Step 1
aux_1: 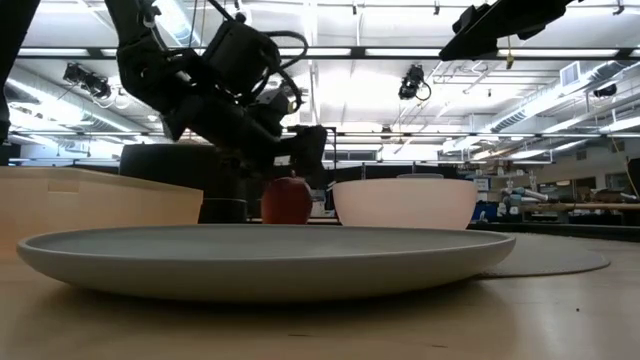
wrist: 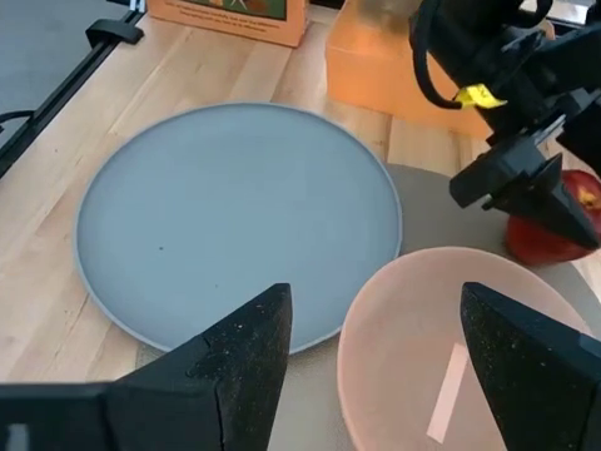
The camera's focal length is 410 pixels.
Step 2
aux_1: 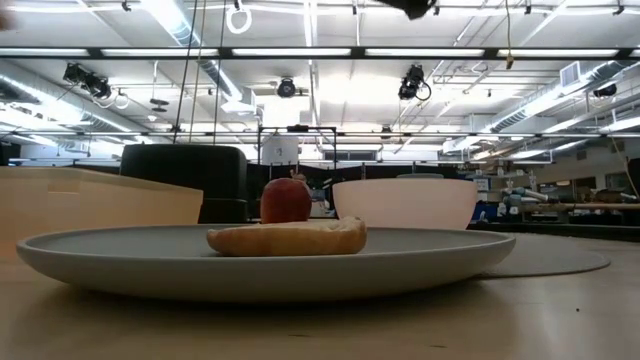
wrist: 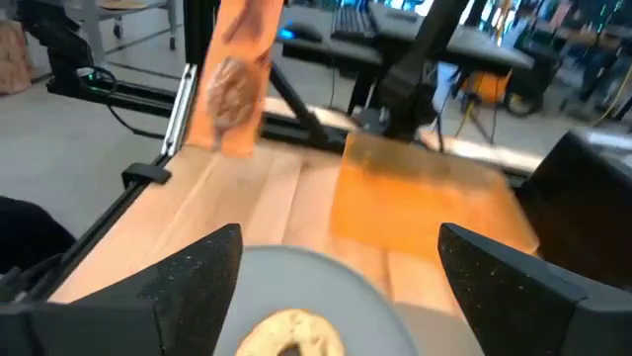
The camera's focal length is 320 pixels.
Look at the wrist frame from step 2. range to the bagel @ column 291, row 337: 281 millimeters
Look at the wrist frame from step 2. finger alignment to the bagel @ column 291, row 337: 30 millimeters to the left / 173 millimeters down
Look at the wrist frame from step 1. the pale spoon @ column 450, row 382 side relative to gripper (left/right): right
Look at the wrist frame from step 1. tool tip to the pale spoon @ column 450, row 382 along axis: 141 millimeters
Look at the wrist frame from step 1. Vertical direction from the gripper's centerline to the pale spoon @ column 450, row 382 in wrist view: down
